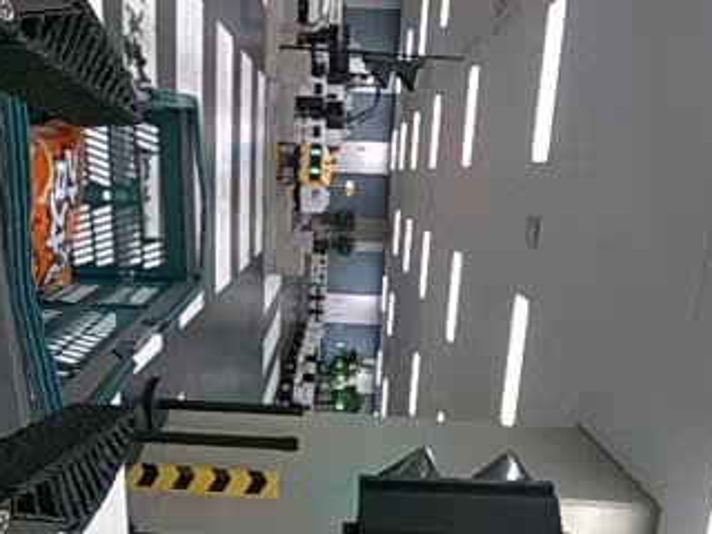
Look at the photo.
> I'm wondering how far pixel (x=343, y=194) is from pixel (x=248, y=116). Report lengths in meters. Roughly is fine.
6.0
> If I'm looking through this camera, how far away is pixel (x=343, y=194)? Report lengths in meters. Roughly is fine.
11.0
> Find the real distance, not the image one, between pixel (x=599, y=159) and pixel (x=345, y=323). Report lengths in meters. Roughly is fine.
8.1
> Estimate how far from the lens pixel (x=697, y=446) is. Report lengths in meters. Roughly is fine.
2.3
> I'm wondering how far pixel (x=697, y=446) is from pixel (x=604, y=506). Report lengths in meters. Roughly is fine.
0.5
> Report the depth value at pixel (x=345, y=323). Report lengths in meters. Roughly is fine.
10.8
